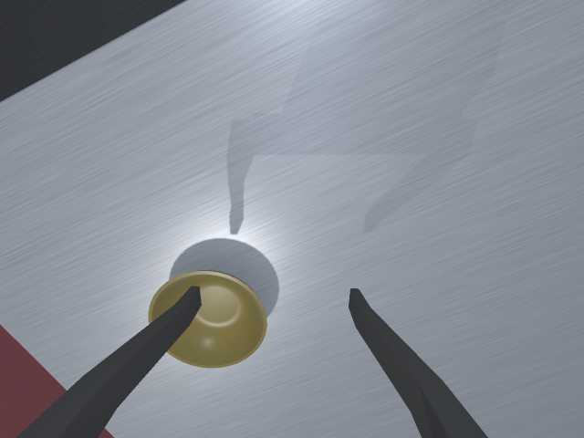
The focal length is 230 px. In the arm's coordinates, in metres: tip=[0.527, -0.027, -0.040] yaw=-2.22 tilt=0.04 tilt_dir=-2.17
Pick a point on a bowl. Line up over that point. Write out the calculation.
Bowl: pixel (217, 319)
Where the gripper would land: (277, 259)
Offset right in the picture ~ -0.057 m
Offset up in the picture ~ -0.062 m
Picture right, in the arm's axes = (cos(yaw), sin(yaw)) = (cos(-2.22), sin(-2.22)) = (-0.605, -0.797)
Picture up, in the arm's axes = (-sin(yaw), cos(yaw)) = (0.797, -0.605)
Move = offset right * picture right + offset up * picture up = -0.057 * (-0.605, -0.797) + (-0.062) * (0.797, -0.605) = (-0.015, 0.083) m
New position = tip + move = (0.527, -0.027) + (-0.015, 0.083) = (0.512, 0.056) m
Length of the move = sqrt((-0.015)**2 + 0.083**2) = 0.084 m
Lined up to begin with (within 0.02 m)? 0.084 >= 0.02, so no
